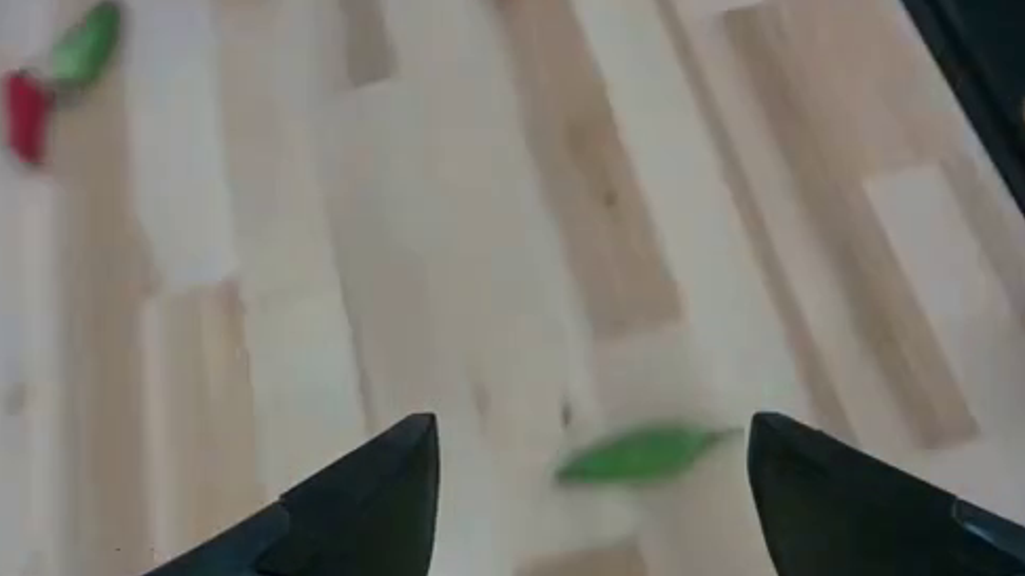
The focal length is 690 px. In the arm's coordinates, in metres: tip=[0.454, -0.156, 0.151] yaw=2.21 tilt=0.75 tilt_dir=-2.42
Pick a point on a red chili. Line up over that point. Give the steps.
Red chili: at (22, 89)
Going straight down, the gripper lands at: (595, 540)
Gap right in the image: about -0.262 m
Gap up in the image: about 0.205 m
Image right, in the arm's axes = (cos(yaw), sin(yaw)) = (cos(2.21), sin(2.21)) = (-0.597, 0.803)
Image up, in the arm's axes = (-sin(yaw), cos(yaw)) = (-0.803, -0.597)
Move = gap right * image right + gap up * image up = -0.262 * (-0.597, 0.803) + 0.205 * (-0.803, -0.597) = (-0.008, -0.333) m
Goal = tip + move = (0.454, -0.156) + (-0.008, -0.333) = (0.446, -0.489) m
Distance to move = sqrt((-0.008)^2 + (-0.333)^2) = 0.333 m
Already lined up (within 0.02 m)? 0.333 >= 0.02, so no
